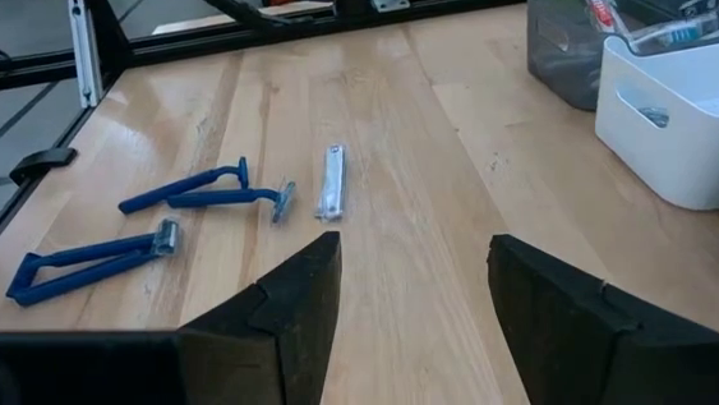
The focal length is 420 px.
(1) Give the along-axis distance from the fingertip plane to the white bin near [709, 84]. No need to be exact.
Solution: 28 cm
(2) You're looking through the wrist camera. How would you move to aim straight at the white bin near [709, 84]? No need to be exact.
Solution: right by 29 cm, up by 0 cm
